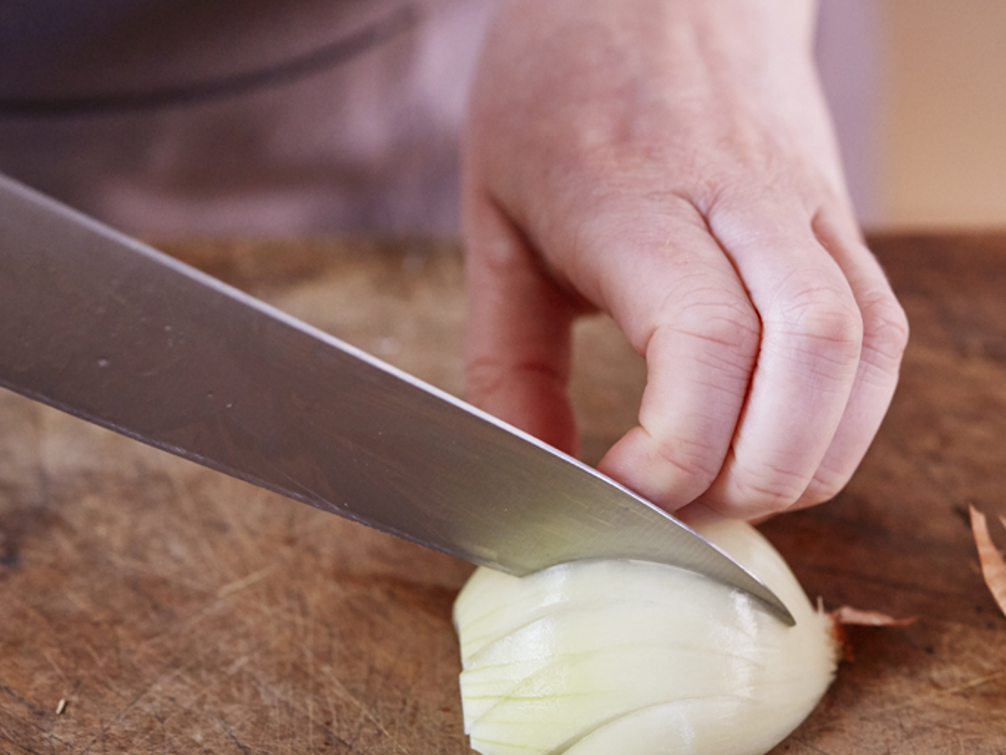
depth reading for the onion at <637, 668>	11.0 in
